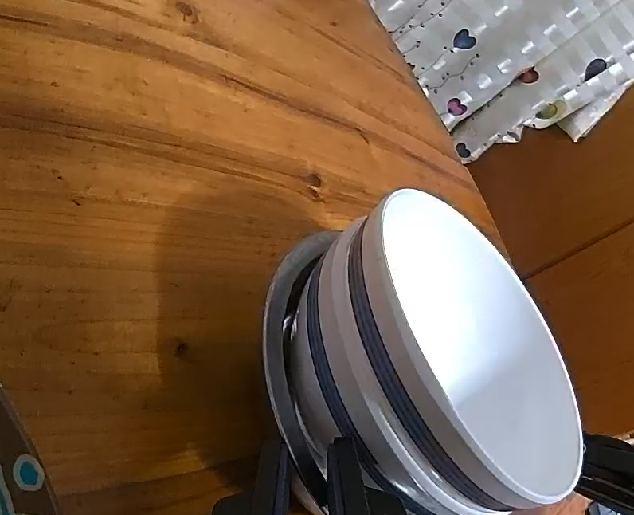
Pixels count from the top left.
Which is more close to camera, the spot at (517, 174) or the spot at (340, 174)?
The spot at (340, 174).
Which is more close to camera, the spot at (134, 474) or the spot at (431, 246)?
The spot at (134, 474).
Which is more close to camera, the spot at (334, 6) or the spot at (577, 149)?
The spot at (334, 6).
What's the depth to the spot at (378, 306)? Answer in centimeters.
11.9 centimetres.
